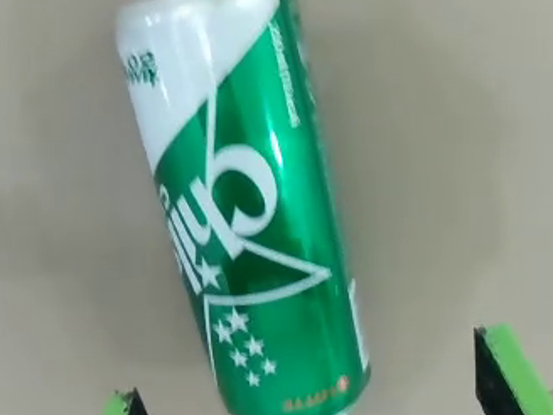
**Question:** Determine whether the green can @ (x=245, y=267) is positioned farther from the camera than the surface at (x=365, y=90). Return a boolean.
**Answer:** false

